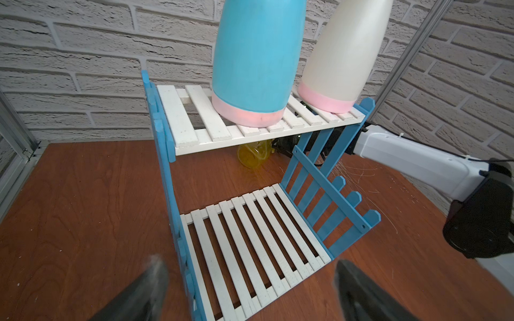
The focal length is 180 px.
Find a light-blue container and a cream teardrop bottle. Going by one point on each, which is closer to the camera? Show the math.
Light-blue container: at (261, 26), depth: about 13.1 cm
Cream teardrop bottle: at (345, 52), depth: about 20.9 cm
Comparison: 13.1 < 20.9
Closer: light-blue container
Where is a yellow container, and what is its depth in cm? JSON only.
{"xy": [249, 158], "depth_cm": 53.8}
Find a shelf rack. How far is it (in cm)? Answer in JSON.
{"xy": [179, 139], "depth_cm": 14.9}
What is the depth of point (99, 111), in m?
0.48
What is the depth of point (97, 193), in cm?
39.8
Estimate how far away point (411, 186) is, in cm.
66.9
